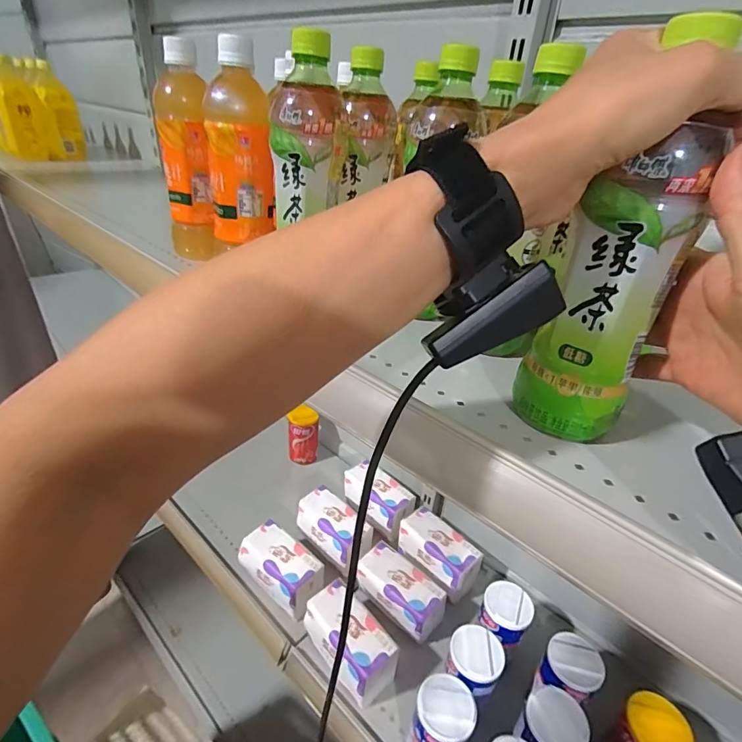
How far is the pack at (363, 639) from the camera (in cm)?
61.1
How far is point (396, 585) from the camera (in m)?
0.647
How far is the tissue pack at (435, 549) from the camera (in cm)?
74.7
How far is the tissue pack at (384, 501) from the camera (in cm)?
83.2
